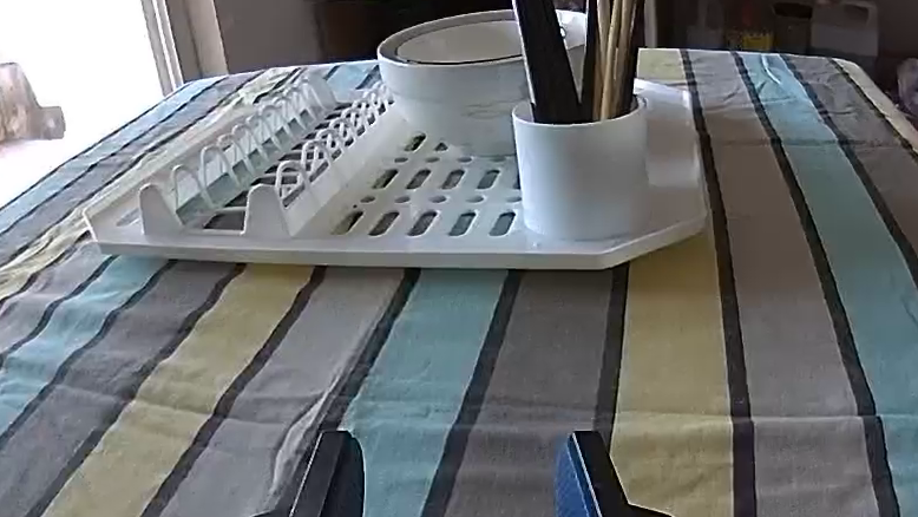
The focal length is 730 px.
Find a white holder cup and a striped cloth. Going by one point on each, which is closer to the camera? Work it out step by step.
White holder cup: pixel (579, 175), depth ≈ 30.2 cm
Striped cloth: pixel (861, 419), depth ≈ 21.3 cm
Compare the depths: 21.3 < 30.2
Answer: striped cloth
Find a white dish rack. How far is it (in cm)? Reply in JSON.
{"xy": [212, 196], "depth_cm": 41.3}
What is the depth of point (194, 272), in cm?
35.6
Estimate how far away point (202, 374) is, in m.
0.281
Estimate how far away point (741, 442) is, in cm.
21.6
